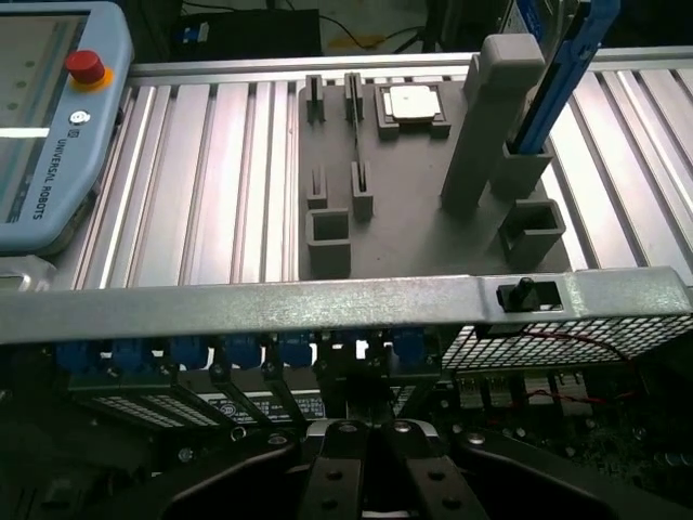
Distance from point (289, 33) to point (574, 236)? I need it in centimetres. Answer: My estimate is 110.8 centimetres.
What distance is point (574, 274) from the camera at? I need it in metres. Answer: It's about 0.136 metres away.
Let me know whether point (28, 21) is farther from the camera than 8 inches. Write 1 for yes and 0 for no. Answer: 1
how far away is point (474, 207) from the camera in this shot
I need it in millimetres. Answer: It's 350 millimetres away.
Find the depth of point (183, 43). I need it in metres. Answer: Depth: 1.157 metres.
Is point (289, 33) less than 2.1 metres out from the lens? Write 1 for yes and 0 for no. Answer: 1
